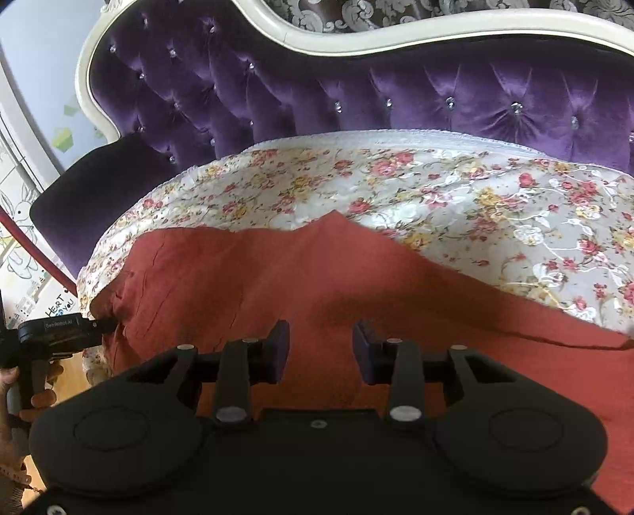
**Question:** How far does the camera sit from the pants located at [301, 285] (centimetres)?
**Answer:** Approximately 24.1 cm.

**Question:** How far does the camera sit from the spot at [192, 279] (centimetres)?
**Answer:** Approximately 28.5 cm.

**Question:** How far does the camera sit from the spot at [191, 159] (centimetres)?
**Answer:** Approximately 60.5 cm.

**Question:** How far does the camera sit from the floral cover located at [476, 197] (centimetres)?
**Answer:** Approximately 27.0 cm.

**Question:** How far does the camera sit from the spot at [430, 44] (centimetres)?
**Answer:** Approximately 30.9 cm.

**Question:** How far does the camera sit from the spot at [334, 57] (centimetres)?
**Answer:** Approximately 40.6 cm.

